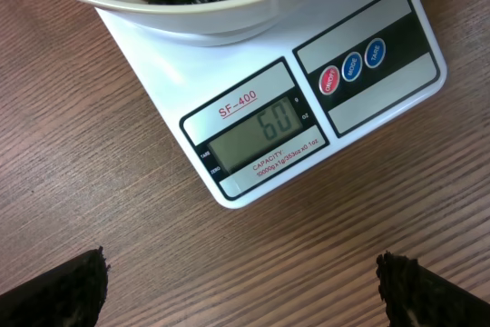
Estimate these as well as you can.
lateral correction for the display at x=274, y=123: right
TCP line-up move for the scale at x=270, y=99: right by 1.2 centimetres, up by 3.3 centimetres
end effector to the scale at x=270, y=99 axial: 9.0 centimetres
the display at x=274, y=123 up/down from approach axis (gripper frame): up by 2.1 centimetres
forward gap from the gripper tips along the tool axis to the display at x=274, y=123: 8.6 centimetres
